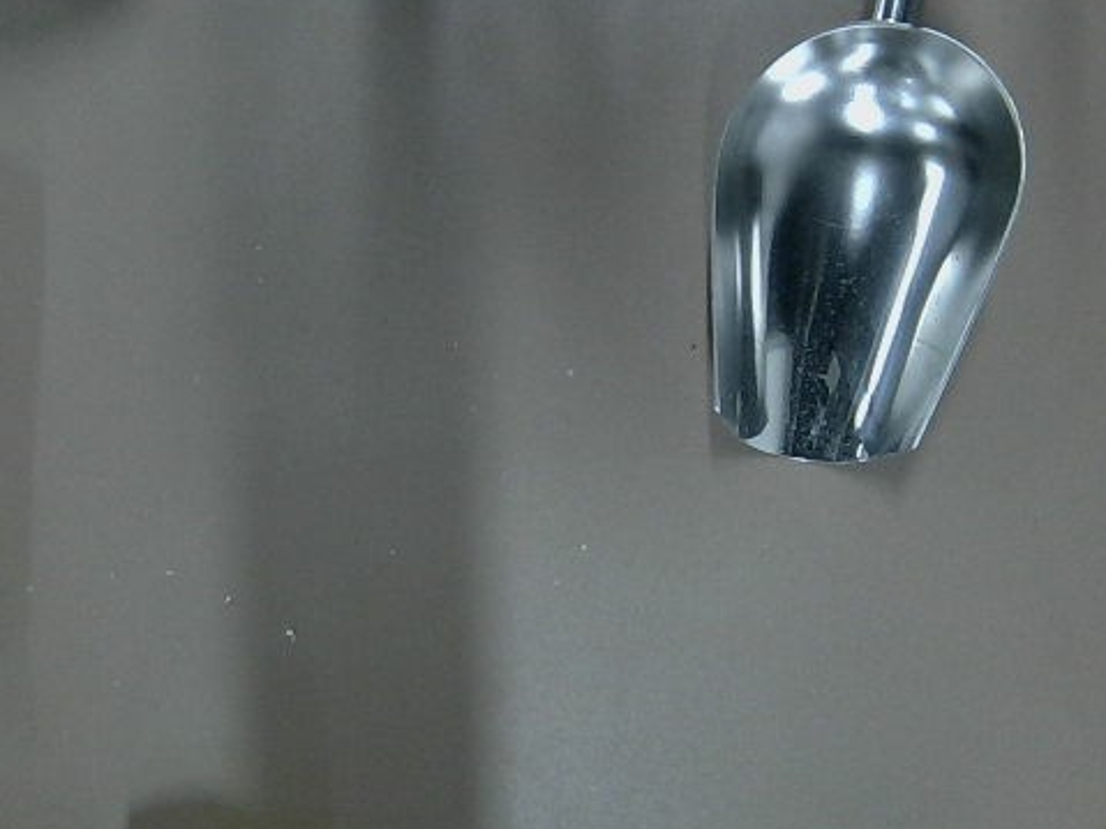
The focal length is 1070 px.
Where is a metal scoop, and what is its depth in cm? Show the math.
Location: (873, 151)
Opposite edges: (751, 92), (1022, 182)
Size in pixels = √((1022 − 751)² + (182 − 92)²) = 286 px
True size ≈ 9.0 cm
Depth = focal length × true size ÷ size in pixels = 1070 × 9.0 ÷ 286 = 33.7 cm
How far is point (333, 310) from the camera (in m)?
0.394
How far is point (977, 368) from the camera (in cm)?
37.5
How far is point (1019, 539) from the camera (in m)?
0.373
